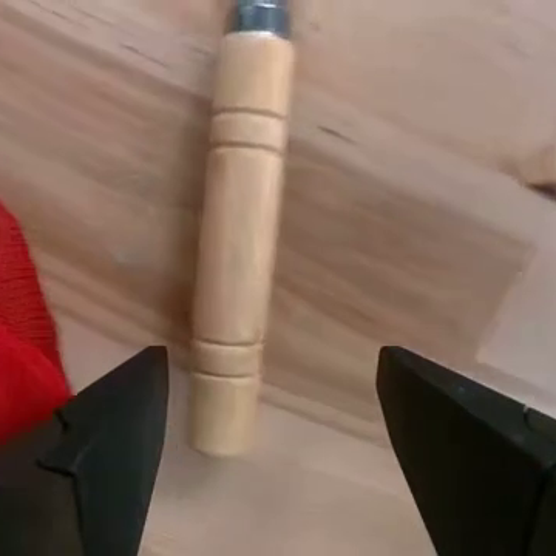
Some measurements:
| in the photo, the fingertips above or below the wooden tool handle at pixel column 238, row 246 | below |
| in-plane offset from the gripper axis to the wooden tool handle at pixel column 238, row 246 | 10 mm to the left; 22 mm up |
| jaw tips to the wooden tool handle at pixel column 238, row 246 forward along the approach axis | 17 mm |
